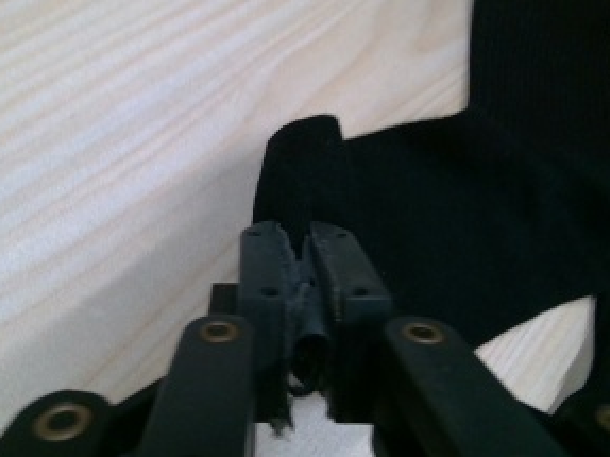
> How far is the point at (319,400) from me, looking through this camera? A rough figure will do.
13 cm
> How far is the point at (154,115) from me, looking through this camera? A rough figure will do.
15 cm
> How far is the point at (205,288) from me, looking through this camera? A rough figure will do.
13 cm
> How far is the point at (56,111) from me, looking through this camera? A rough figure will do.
13 cm
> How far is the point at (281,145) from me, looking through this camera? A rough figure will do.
15 cm
